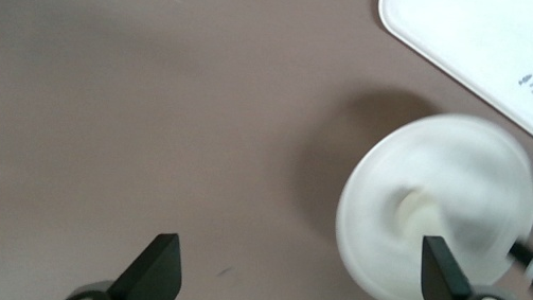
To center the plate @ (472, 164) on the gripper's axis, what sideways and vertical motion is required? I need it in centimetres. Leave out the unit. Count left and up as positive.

-17.8, -3.5

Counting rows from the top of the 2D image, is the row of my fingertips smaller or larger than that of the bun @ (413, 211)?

Larger.

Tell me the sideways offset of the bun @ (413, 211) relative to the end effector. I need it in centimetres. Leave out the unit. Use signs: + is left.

-11.2

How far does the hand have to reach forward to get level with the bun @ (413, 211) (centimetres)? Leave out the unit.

30.8

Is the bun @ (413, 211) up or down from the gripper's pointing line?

down

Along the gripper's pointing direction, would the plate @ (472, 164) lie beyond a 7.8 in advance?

Yes.

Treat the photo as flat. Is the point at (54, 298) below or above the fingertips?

Below.

